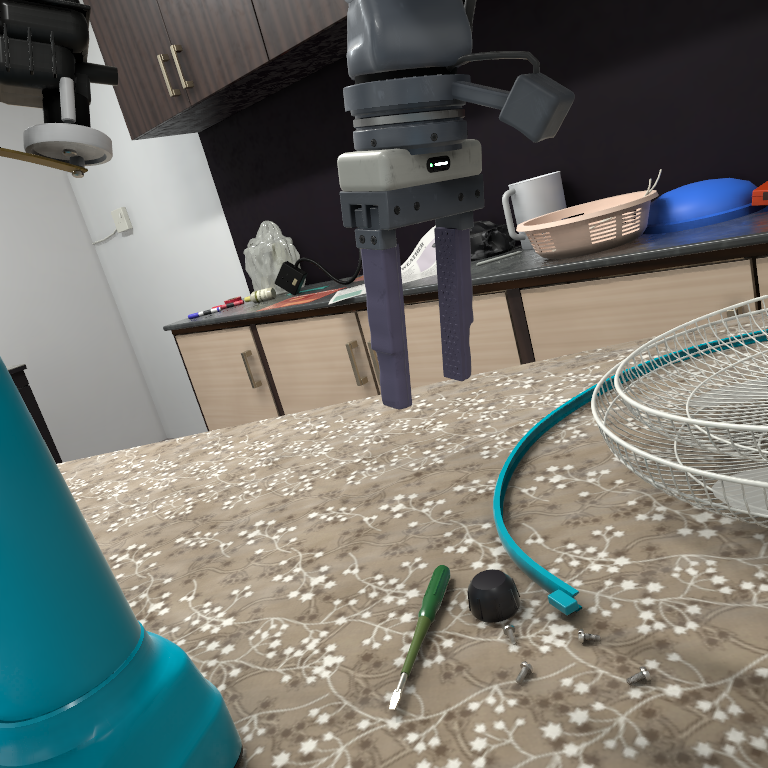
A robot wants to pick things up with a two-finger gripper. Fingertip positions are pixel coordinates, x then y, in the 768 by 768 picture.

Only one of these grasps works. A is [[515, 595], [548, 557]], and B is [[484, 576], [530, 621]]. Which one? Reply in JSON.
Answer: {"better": "B", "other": "finger_hits_object"}

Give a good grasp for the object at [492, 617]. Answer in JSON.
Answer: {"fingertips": [[454, 613], [535, 594]]}

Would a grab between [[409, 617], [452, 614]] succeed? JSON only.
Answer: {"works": true}

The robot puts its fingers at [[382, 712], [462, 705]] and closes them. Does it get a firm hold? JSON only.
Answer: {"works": false, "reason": "off_balance"}

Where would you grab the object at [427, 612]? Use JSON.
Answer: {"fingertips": [[403, 635], [443, 635]]}

